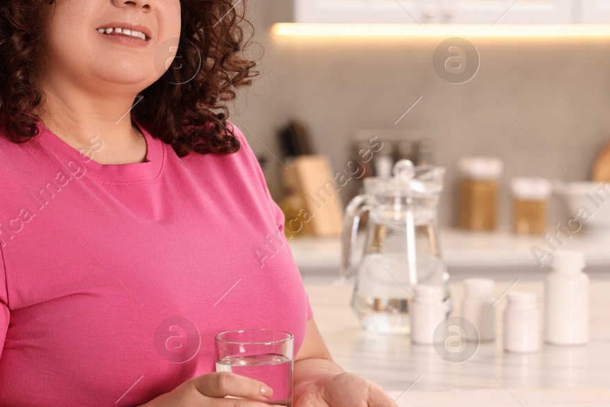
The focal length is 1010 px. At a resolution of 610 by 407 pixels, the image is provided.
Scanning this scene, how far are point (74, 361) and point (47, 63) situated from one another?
0.32 meters

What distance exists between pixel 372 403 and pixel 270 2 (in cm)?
234

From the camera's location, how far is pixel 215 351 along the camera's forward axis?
1.02m

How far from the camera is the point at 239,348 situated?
95 centimetres

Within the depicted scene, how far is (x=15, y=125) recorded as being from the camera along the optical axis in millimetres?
1010

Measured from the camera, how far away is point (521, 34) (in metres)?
3.38

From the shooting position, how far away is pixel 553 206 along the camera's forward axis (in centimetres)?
344

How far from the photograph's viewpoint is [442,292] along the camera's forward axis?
57.9 inches

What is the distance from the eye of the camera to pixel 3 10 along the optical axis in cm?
105

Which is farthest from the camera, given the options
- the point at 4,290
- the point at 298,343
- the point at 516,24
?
the point at 516,24

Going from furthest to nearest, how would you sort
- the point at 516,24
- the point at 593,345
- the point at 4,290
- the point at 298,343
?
the point at 516,24, the point at 593,345, the point at 298,343, the point at 4,290

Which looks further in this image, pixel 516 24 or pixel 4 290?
pixel 516 24

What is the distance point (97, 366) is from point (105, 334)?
0.11 feet

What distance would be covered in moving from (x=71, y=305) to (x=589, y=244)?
2.37 meters

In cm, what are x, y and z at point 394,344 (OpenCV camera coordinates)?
(13, 21, 148)

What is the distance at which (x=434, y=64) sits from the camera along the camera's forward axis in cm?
338

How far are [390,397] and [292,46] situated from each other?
232 centimetres

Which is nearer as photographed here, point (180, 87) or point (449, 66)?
point (180, 87)

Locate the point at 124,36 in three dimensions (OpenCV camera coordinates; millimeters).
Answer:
(-186, -172, 1045)

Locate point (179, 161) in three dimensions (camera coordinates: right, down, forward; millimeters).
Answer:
(-142, -47, 1145)

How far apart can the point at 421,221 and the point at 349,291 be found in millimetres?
470

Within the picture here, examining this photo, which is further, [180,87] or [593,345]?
[593,345]

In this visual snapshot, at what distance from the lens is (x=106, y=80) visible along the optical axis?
41.3 inches
